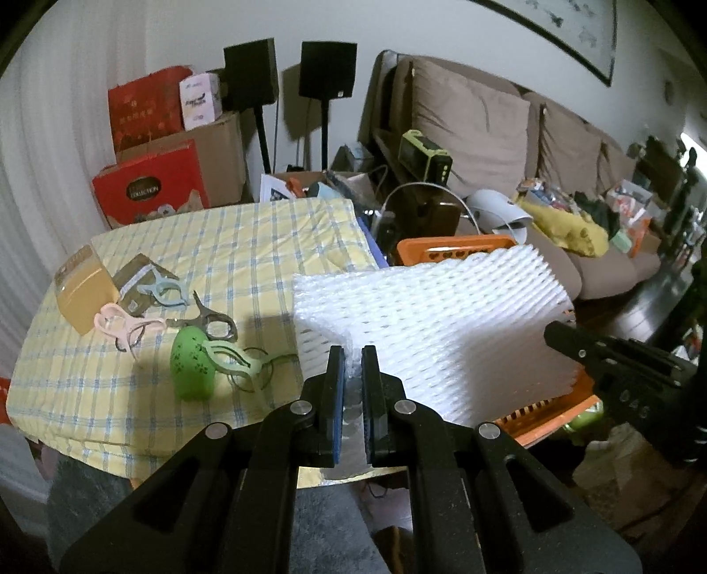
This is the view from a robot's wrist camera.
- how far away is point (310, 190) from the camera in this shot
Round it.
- ~75 centimetres.
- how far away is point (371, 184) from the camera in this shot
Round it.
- ~82 centimetres.
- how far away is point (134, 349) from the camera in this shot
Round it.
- ~22 centimetres.
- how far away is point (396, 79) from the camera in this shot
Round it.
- ~80 centimetres.
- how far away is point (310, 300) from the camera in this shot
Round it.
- ~15 centimetres.
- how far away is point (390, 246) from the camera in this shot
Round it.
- ~62 centimetres.
